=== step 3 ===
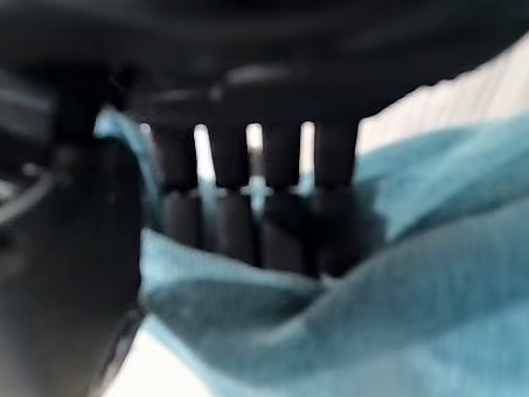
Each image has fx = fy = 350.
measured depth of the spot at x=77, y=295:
0.076 m
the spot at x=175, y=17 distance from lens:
0.056 m
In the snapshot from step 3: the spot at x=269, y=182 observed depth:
0.128 m
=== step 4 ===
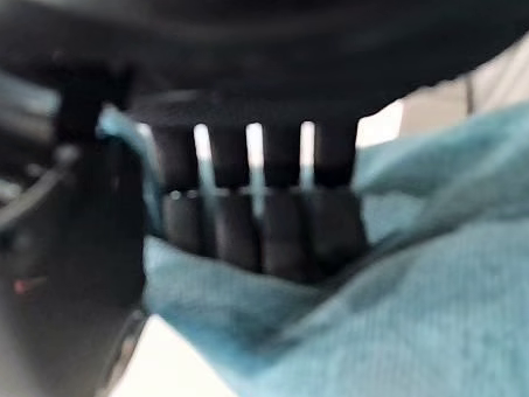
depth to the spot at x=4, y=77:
0.062 m
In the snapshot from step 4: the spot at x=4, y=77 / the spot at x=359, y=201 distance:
0.097 m
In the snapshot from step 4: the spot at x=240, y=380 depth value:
0.088 m
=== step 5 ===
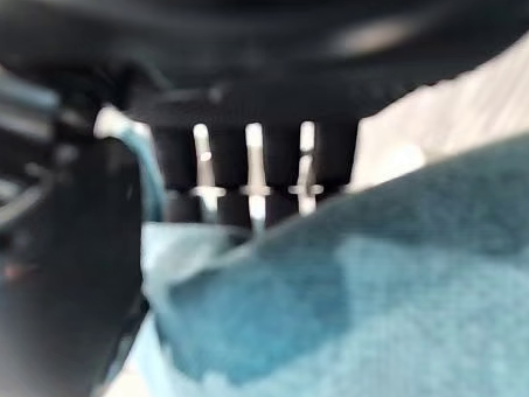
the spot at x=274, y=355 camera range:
0.097 m
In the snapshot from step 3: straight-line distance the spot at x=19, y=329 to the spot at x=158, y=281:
0.048 m
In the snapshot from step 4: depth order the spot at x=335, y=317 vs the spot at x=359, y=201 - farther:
the spot at x=359, y=201
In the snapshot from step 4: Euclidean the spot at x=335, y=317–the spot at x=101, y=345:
0.056 m
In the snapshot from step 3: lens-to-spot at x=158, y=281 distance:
0.117 m
